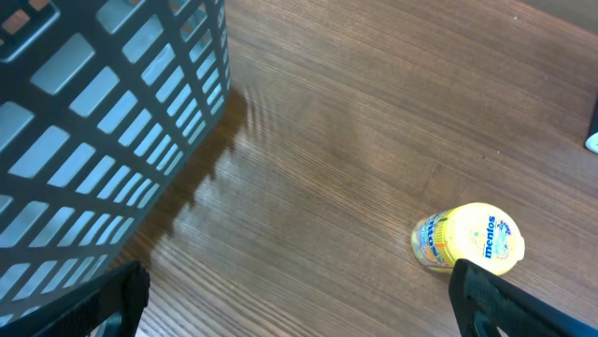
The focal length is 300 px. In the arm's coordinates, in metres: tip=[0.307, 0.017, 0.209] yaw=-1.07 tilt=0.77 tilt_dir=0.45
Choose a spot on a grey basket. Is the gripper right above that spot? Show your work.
Grey basket: at (115, 74)
Spot straight below the gripper: (287, 269)
Gap right in the image ≈ -0.091 m
Gap up in the image ≈ 0.093 m
Image right, in the arm's axes = (cos(yaw), sin(yaw)) = (cos(-1.07), sin(-1.07)) = (0.480, -0.877)
Image up, in the arm's axes = (-sin(yaw), cos(yaw)) = (0.877, 0.480)
Move = gap right · image right + gap up · image up = -0.091 · (0.480, -0.877) + 0.093 · (0.877, 0.480) = (0.038, 0.124) m
Goal = tip + move = (0.307, 0.017) + (0.038, 0.124) = (0.345, 0.141) m
Length of the move = √(0.038² + 0.124²) = 0.130 m
Lined up (within 0.02 m)? 0.130 ≥ 0.02, so no
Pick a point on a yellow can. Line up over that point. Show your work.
Yellow can: at (472, 233)
Spot straight below the gripper: (287, 269)
Gap right in the image ≈ 0.139 m
Gap up in the image ≈ 0.027 m
Image right, in the arm's axes = (cos(yaw), sin(yaw)) = (cos(-1.07), sin(-1.07)) = (0.480, -0.877)
Image up, in the arm's axes = (-sin(yaw), cos(yaw)) = (0.877, 0.480)
Move = gap right · image right + gap up · image up = 0.139 · (0.480, -0.877) + 0.027 · (0.877, 0.480) = (0.090, -0.109) m
Goal = tip + move = (0.307, 0.017) + (0.090, -0.109) = (0.397, -0.092) m
Length of the move = √(0.090² + (-0.109)²) = 0.141 m
Lined up to begin with (within 0.02 m)? 0.141 ≥ 0.02, so no
